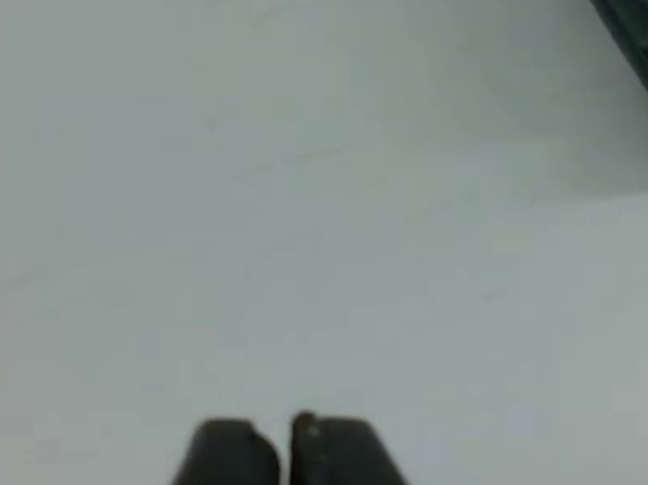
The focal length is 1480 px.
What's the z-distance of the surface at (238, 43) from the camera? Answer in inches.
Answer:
14.6
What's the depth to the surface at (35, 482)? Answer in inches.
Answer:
11.1
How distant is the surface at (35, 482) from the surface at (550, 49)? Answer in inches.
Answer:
6.3
